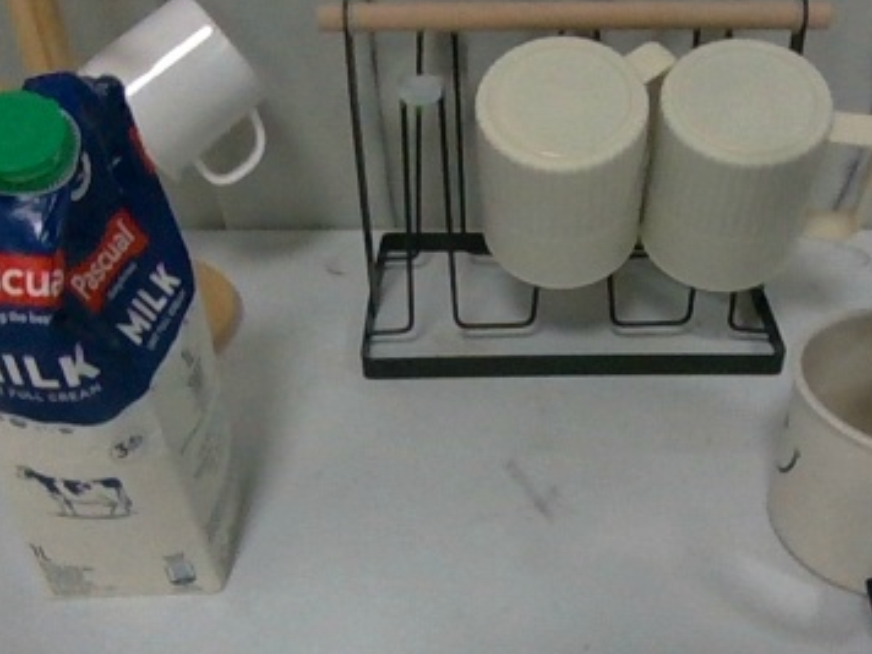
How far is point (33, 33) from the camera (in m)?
0.44
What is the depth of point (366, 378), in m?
0.52
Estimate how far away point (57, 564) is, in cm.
37.5
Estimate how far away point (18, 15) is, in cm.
43.2
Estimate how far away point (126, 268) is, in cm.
35.3
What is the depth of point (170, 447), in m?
0.35
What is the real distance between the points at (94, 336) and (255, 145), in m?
0.22
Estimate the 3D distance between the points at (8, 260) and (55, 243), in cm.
1.4
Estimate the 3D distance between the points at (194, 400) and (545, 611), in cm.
16.3
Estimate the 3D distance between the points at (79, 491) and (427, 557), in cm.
14.7
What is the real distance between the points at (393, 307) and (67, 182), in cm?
26.6
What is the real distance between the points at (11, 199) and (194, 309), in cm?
10.1
